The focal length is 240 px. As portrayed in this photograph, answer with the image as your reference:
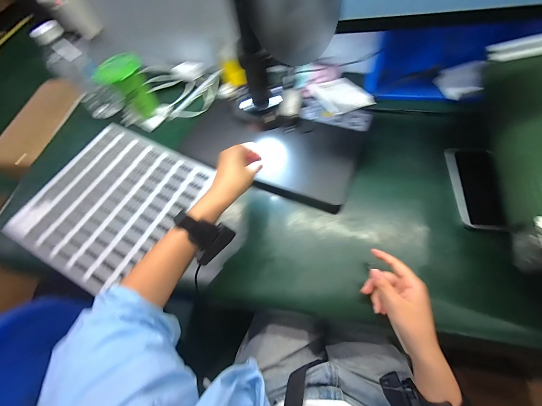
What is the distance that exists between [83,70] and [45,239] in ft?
1.286

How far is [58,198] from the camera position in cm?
52.0

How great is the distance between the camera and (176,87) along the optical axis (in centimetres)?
64.5

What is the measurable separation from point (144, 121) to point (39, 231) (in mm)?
322

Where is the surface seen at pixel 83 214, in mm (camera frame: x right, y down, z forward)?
(-385, 24, 496)

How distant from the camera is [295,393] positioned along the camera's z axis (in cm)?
37.5

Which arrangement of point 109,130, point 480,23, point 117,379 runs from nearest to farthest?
point 117,379, point 480,23, point 109,130

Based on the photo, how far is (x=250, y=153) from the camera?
1.354ft

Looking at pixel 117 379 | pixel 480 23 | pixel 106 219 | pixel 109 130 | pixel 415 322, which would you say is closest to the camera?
pixel 117 379

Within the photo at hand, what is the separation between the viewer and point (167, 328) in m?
0.312

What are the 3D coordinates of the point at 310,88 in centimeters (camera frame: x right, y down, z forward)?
(9.4, -26.8, 56.7)

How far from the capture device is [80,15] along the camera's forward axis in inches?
22.80

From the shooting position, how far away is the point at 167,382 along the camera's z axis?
0.748 feet

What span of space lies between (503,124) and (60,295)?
1149 millimetres

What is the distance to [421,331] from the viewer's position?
315 mm

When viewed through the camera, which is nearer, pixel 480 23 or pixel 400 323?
pixel 400 323

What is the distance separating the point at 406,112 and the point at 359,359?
51.3 cm

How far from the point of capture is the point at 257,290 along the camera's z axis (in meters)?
0.434

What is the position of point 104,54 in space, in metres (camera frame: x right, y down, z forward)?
(-0.445, -0.399, 0.648)

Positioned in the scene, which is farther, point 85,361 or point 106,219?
point 106,219

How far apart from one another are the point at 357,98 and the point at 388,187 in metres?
0.235

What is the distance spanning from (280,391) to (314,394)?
55 mm
